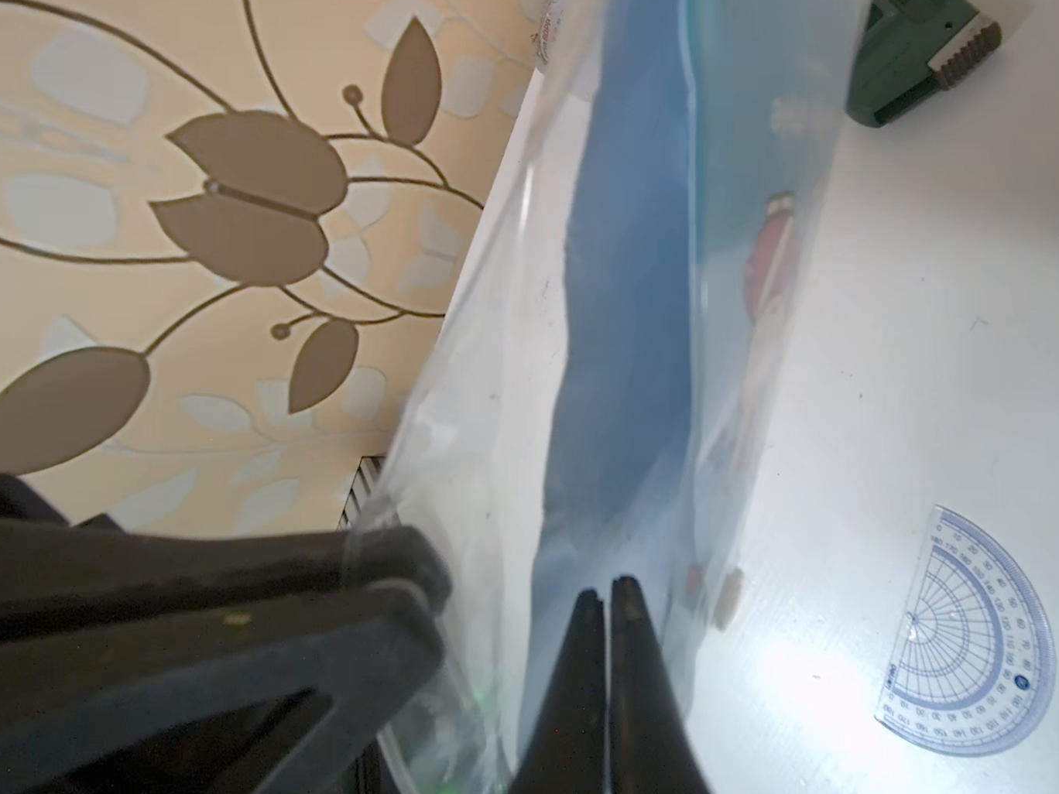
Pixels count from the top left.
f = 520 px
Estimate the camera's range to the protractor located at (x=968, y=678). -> The protractor located at (x=968, y=678) sits about 20.2 cm away.
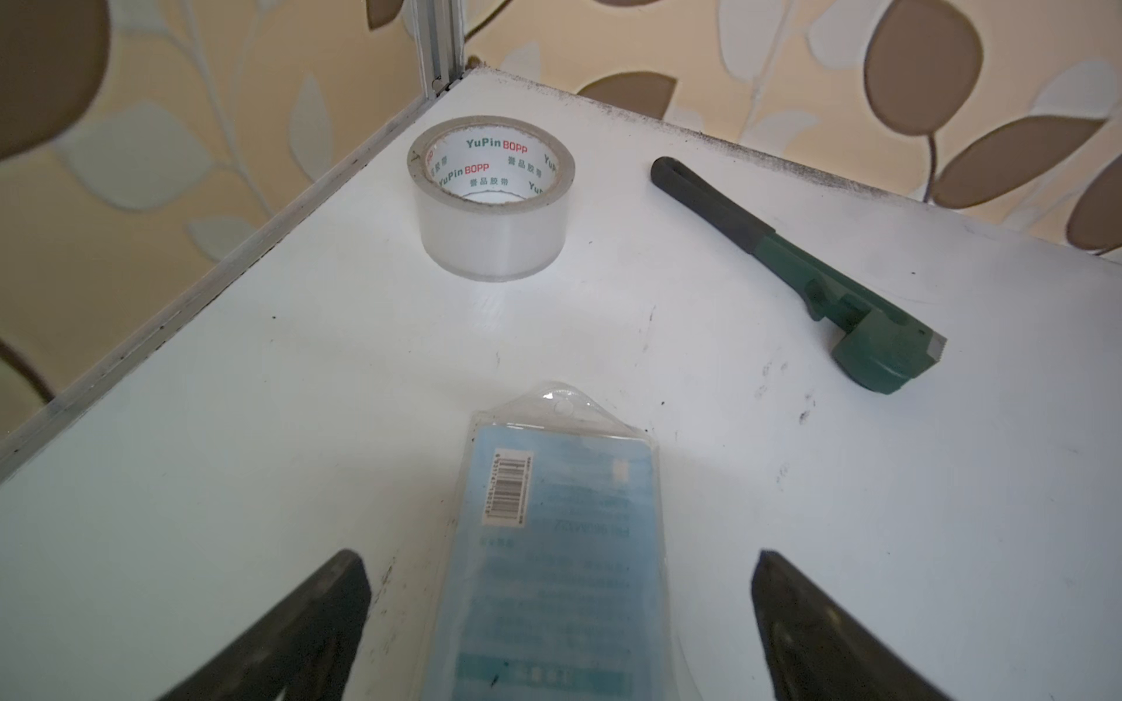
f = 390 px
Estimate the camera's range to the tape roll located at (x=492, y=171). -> The tape roll located at (x=492, y=171) sits about 27.4 cm away.
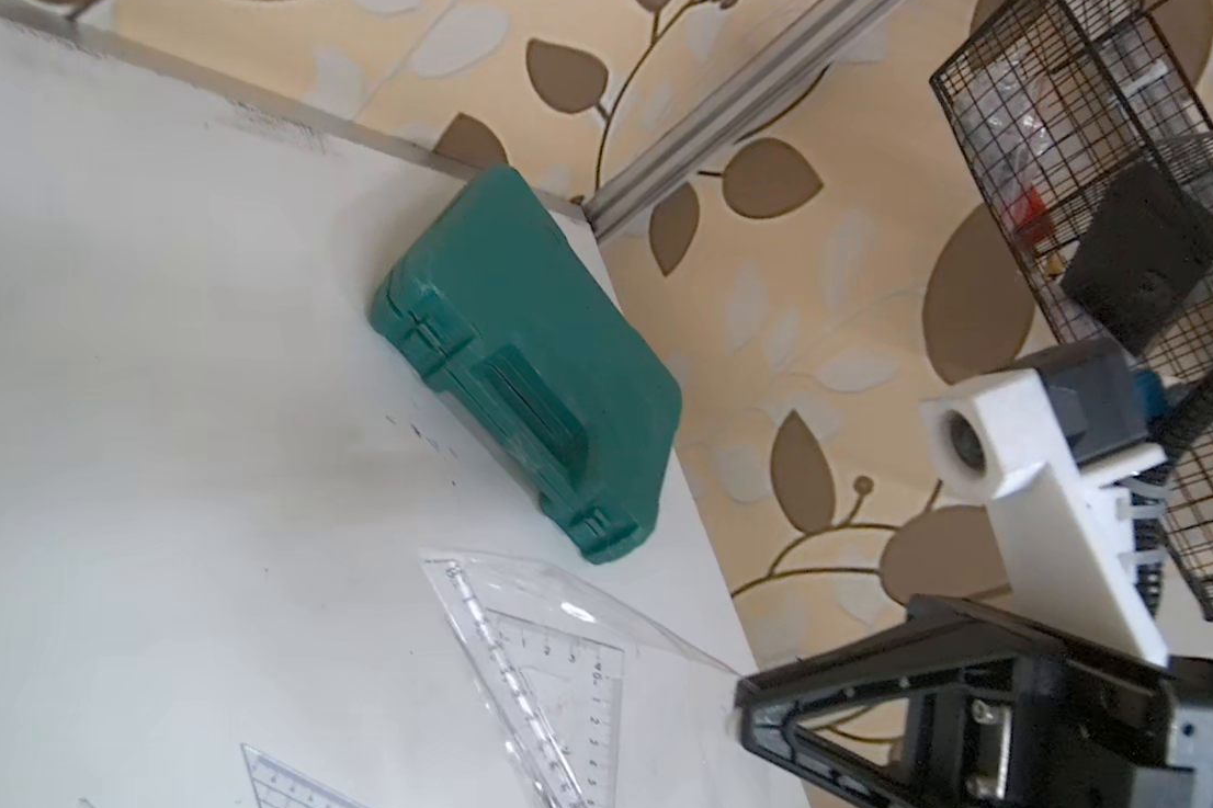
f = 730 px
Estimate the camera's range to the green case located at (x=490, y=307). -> The green case located at (x=490, y=307) sits about 47.3 cm away.
